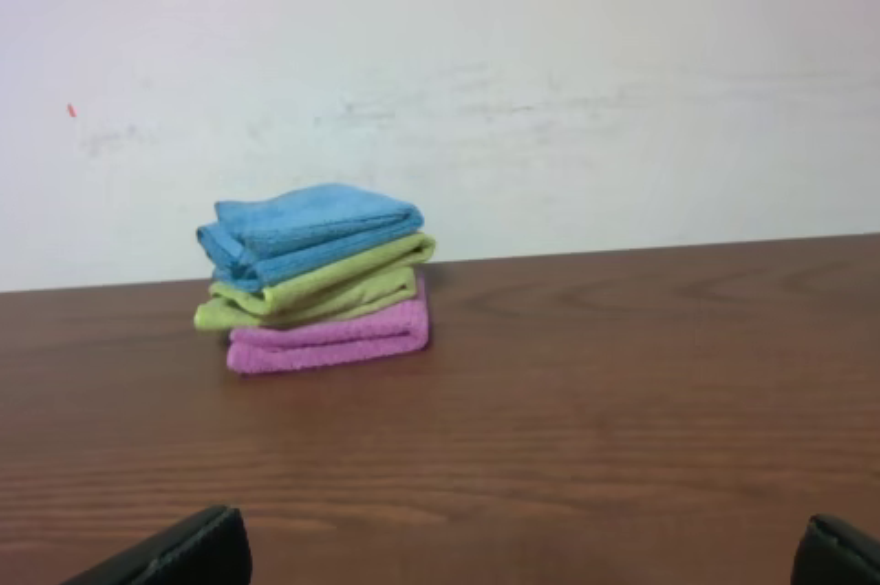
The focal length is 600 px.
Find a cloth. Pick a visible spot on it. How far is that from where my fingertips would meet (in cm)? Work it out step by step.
Where the fingertips would meet: pixel (511, 540), depth ≈ 9.5 cm
Cloth: pixel (279, 236), depth ≈ 43.0 cm
Ahead = object depth − fingertip depth = 43.0 − 9.5 = 33.5 cm
Right of the fingertips ≈ -17.2 cm
Down from the fingertips ≈ -10.2 cm
Straight-line distance = √(ahead² + right² + down²) = √(33.5² + (-17.2)² + (-10.2)²) = 39.0 cm
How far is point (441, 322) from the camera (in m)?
0.519
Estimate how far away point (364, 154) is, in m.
0.619
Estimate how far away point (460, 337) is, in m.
0.494
